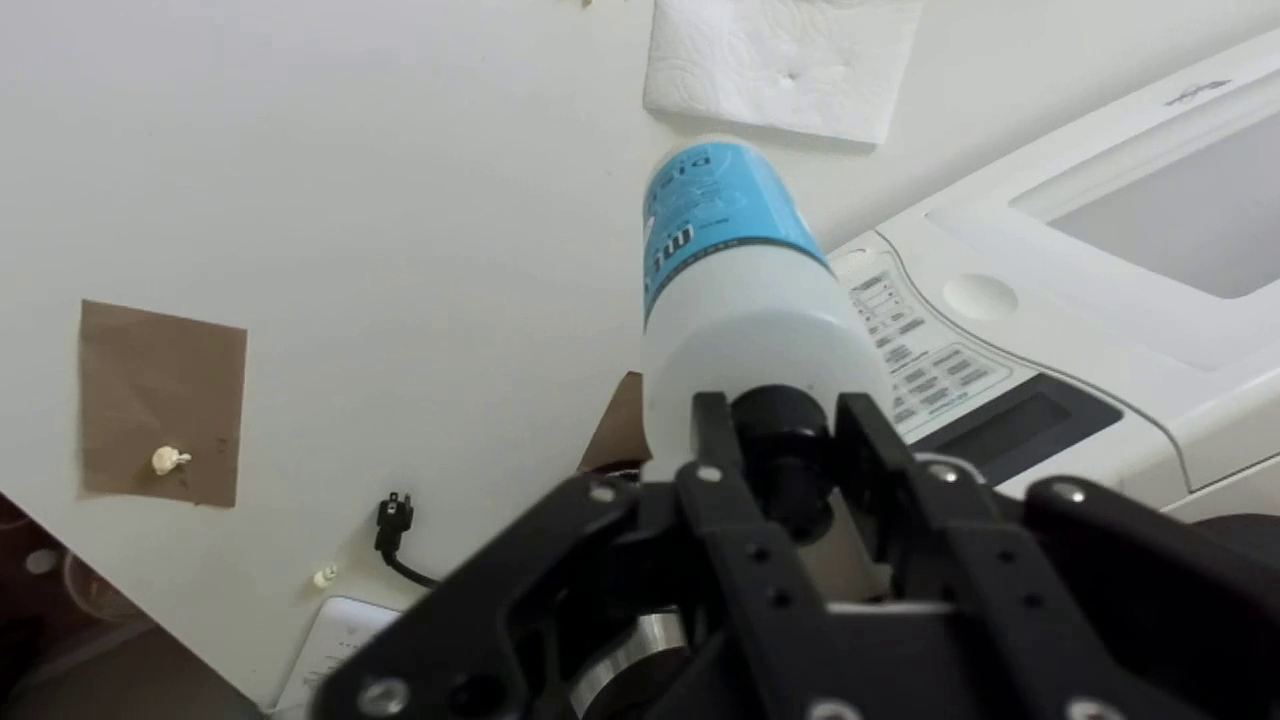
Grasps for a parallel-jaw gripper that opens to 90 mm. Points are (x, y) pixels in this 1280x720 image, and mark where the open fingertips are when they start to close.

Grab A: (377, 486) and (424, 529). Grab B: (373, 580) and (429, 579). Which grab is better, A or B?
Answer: A

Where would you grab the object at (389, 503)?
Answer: [[365, 535], [414, 537]]

